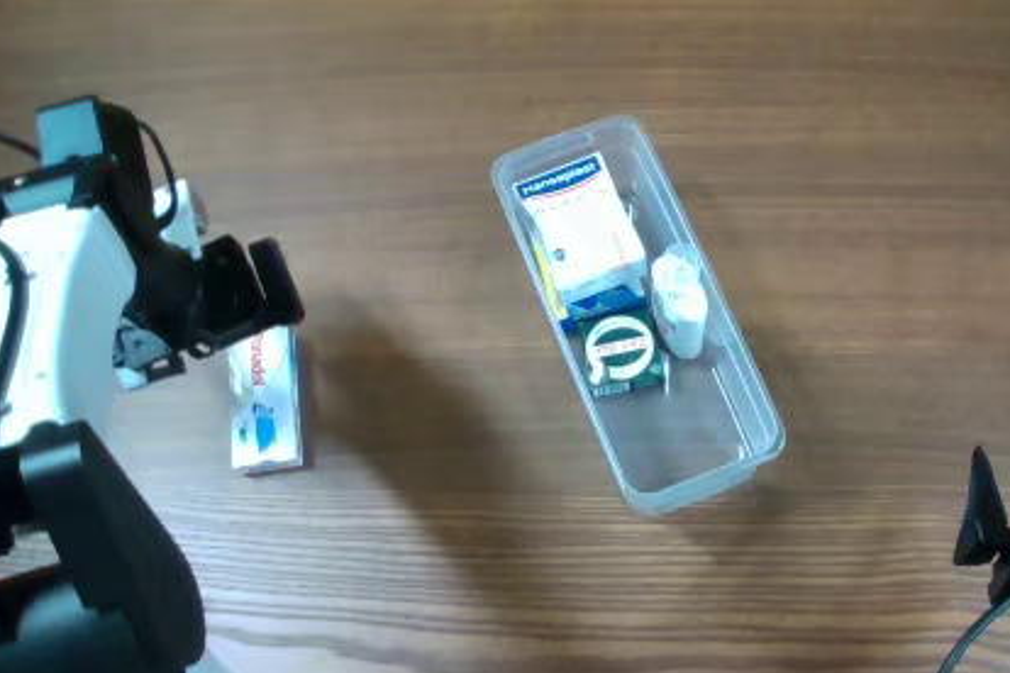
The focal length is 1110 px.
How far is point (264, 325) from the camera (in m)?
0.782
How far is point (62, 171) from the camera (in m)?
0.609
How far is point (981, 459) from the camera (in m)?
0.740
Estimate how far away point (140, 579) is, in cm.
46.8
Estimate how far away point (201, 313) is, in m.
0.754
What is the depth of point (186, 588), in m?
0.517
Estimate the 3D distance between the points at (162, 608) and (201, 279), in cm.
33.3
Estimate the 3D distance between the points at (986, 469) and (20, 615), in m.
0.558
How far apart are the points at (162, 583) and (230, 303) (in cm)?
33.4
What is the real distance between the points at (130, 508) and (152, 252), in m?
0.237
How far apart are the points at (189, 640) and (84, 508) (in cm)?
8.2
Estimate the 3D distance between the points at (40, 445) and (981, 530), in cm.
51.8
